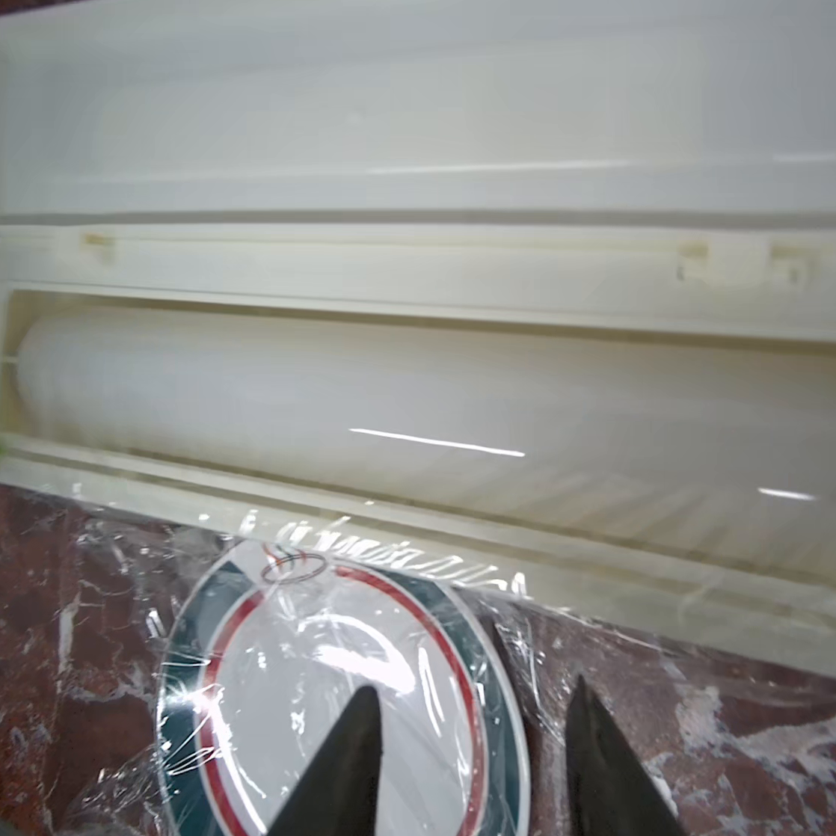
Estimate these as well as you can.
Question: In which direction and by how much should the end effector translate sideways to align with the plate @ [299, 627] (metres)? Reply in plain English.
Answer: The side offset from the fingertips to the plate @ [299, 627] works out to 0.083 metres to the left.

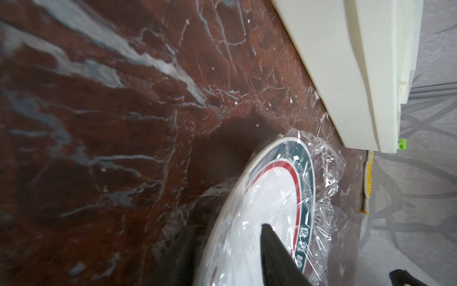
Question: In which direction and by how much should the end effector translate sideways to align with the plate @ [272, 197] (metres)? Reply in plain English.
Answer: The side offset from the fingertips to the plate @ [272, 197] works out to 0.040 metres to the right.

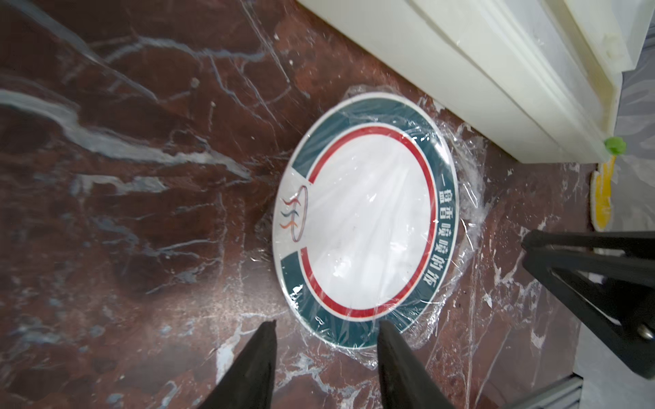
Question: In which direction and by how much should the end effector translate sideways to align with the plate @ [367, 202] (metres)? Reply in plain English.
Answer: The side offset from the fingertips to the plate @ [367, 202] works out to 0.033 metres to the right.

